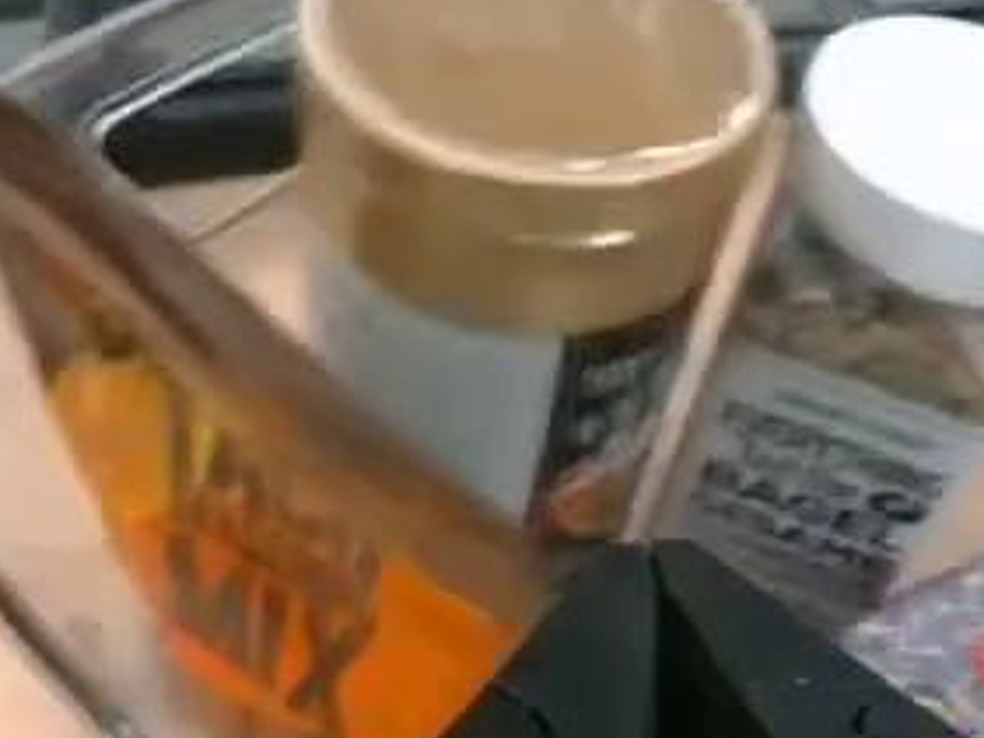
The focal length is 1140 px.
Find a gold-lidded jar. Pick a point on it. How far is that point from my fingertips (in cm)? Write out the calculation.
Where the fingertips would meet: pixel (662, 593), depth: about 11.0 cm
Gold-lidded jar: pixel (537, 50), depth: about 13.4 cm
Ahead = object depth - fingertip depth = 13.4 - 11.0 = 2.4 cm
Right of the fingertips: about -1.2 cm
Down from the fingertips: about -6.0 cm
Straight-line distance = sqrt(ahead^2 + right^2 + down^2) = sqrt(2.4^2 + (-1.2)^2 + (-6.0)^2) = 6.6 cm
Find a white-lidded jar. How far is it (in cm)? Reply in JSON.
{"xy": [964, 190], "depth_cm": 13.3}
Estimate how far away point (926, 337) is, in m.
0.136
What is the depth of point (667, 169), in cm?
12.3
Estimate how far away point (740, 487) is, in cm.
15.2
